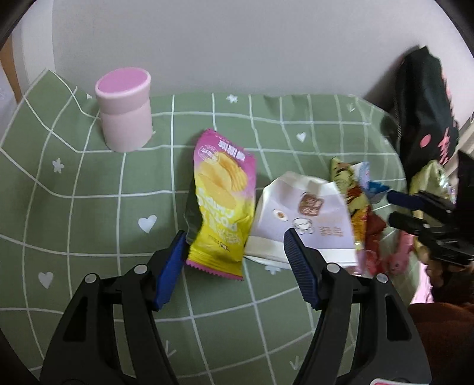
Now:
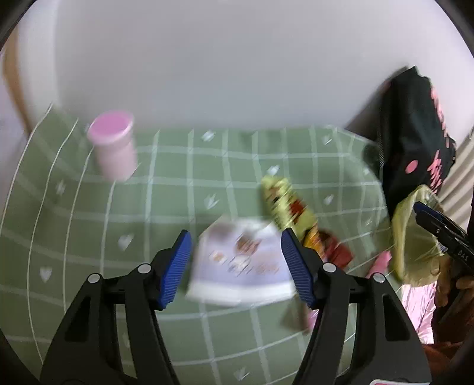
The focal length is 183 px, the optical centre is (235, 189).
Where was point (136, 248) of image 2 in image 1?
[159, 233]
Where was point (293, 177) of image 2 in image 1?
[320, 145]
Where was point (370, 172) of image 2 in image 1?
[389, 143]
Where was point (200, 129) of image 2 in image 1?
[220, 93]
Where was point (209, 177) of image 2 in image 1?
[238, 143]
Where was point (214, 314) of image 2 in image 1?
[265, 301]
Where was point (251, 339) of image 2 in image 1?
[304, 323]
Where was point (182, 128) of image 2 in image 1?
[201, 91]
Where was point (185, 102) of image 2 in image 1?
[205, 62]
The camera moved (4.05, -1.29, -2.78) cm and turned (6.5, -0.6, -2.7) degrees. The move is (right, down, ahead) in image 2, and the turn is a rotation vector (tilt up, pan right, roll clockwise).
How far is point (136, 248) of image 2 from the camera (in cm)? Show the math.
Match in image 1: (159, 233)
Lens distortion: too large to triangulate
Estimated depth ≈ 15.3 cm
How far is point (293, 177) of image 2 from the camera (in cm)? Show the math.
Match in image 1: (320, 145)
Lens distortion: too large to triangulate
Estimated depth ≈ 27.4 cm
